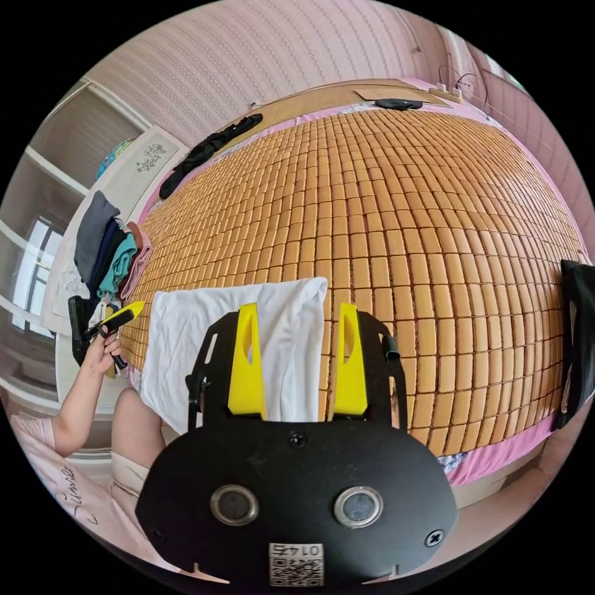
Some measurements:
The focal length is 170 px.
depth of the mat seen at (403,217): 19.1cm
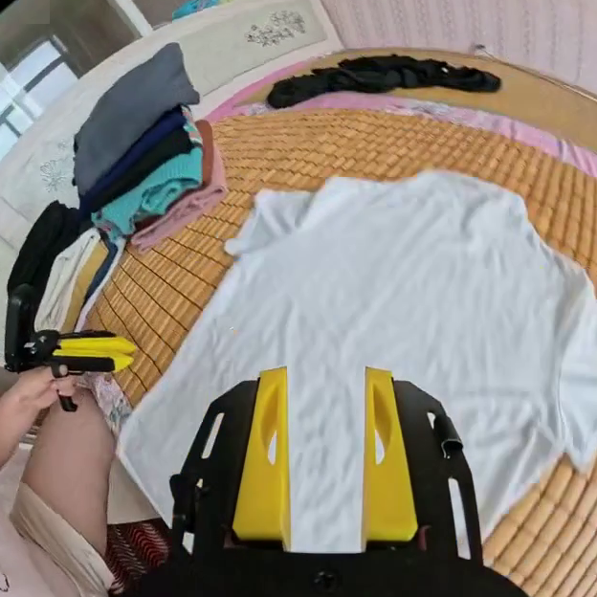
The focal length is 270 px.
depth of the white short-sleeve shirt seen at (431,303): 27.2cm
